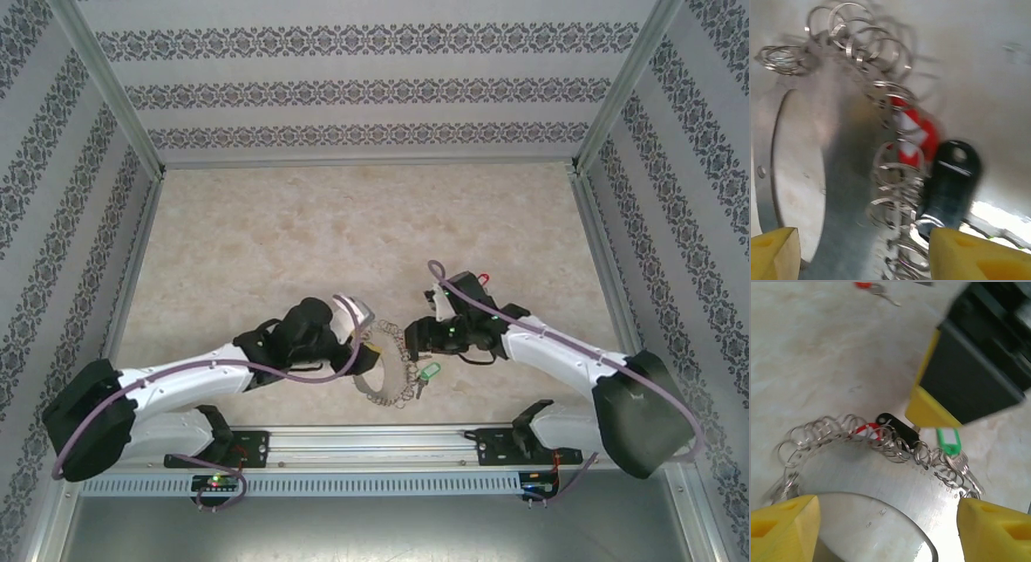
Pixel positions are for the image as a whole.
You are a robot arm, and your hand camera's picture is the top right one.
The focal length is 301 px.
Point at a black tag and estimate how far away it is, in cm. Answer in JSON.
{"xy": [950, 179], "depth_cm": 12.7}
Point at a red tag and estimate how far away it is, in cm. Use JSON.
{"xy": [912, 125], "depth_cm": 13.5}
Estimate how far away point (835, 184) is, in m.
0.168
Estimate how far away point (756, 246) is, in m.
0.076
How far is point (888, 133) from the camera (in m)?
0.143
